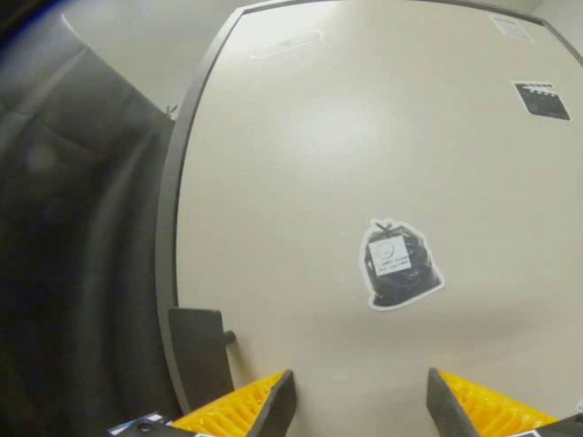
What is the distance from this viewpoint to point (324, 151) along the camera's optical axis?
191 millimetres

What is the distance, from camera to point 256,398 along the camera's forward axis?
110mm

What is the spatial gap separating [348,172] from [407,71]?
117mm

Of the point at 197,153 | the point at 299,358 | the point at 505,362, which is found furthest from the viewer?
the point at 197,153

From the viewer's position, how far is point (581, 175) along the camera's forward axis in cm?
11.7

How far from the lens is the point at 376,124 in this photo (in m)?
0.183

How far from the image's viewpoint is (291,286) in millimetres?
169

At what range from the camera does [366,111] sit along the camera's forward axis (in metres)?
0.190

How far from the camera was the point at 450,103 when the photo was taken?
169mm

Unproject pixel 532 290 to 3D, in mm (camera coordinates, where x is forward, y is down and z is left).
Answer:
(114, 42, -130)

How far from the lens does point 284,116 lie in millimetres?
215

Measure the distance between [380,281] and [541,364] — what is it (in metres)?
0.116

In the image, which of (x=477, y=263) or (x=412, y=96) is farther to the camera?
(x=412, y=96)

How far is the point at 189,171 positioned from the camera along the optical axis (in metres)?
0.235

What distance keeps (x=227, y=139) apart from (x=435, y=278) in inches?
7.74

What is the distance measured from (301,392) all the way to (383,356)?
0.059m

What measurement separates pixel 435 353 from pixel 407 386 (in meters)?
0.027

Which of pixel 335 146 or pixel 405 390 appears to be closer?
pixel 405 390

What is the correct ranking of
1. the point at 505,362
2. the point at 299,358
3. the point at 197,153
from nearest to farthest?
the point at 505,362
the point at 299,358
the point at 197,153

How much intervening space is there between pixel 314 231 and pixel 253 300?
62 millimetres

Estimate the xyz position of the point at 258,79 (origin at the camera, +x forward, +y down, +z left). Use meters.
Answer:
(0.248, -0.151, 0.040)

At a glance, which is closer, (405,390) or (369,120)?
(405,390)

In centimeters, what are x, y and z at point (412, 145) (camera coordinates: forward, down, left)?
(16.9, -5.6, -7.3)
